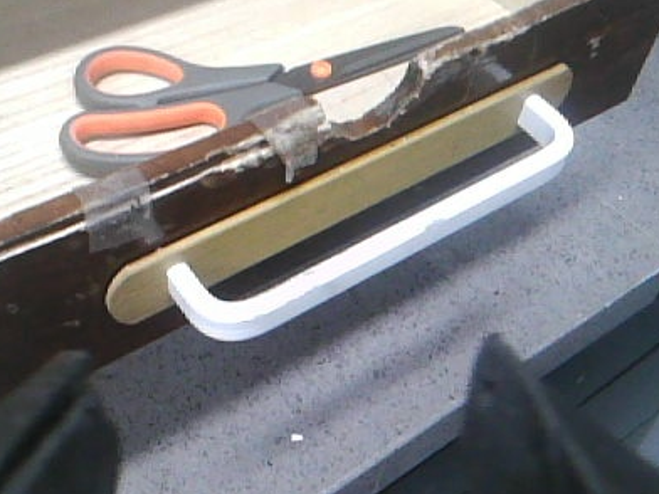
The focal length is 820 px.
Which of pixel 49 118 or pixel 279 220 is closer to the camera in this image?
pixel 279 220

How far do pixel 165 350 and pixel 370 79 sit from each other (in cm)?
17.0

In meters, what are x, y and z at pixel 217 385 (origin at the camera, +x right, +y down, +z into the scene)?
(-0.055, 0.068, 0.404)

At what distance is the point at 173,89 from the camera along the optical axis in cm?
34.8

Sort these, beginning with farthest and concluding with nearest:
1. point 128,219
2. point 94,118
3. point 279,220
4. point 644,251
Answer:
point 644,251 → point 94,118 → point 279,220 → point 128,219

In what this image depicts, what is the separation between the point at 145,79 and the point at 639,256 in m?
0.283

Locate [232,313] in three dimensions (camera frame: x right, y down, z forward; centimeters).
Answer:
(-2.9, 2.0, 25.0)

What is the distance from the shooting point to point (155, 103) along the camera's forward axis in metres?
0.345

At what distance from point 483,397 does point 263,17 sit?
0.316m

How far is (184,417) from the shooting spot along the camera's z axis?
392mm

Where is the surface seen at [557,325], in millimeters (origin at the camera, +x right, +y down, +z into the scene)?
(117, 40, 433)

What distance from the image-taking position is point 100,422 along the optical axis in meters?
0.108

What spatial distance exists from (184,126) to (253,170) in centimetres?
10.2

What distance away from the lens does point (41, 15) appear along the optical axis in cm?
38.9

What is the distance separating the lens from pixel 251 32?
0.389 m

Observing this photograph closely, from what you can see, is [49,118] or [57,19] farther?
[57,19]

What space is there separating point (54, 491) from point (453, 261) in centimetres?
37.9

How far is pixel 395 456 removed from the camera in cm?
39.1

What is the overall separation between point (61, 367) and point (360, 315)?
33.5 cm

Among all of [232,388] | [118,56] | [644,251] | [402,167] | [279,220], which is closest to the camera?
[279,220]

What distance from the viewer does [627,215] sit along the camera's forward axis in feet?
1.590

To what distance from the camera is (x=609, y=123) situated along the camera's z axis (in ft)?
1.765
